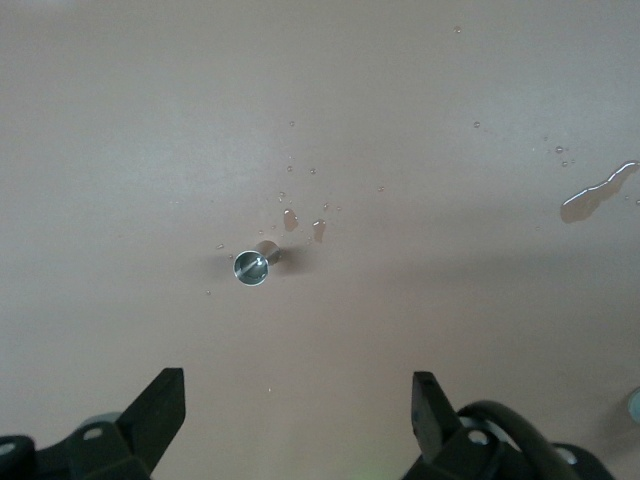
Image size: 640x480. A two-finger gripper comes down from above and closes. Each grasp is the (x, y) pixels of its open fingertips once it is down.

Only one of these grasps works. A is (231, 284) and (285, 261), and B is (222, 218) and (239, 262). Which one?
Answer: A

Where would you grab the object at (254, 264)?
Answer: [[237, 247], [271, 281]]

